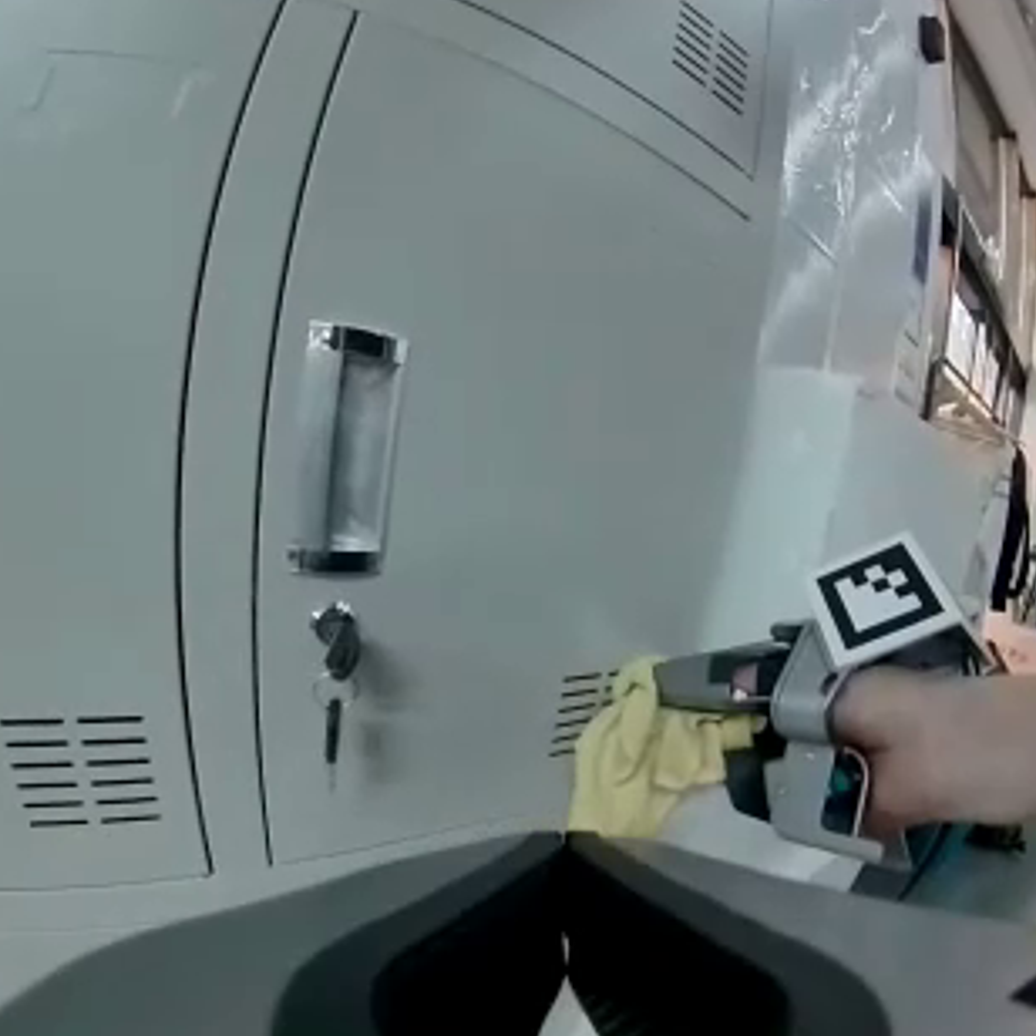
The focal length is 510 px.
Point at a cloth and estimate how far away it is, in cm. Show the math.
Location: (644, 755)
Edge pixels: (588, 726), (688, 788)
Apparent size = √((688 − 588)² + (788 − 726)²) = 118 px
Real size ≈ 7.5 cm
Depth = focal length × real size / apparent size = 510 × 7.5 / 118 = 32.4 cm
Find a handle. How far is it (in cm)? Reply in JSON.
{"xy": [351, 364], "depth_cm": 19.4}
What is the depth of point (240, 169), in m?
0.144
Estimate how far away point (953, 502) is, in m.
0.488
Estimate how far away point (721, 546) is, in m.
0.363
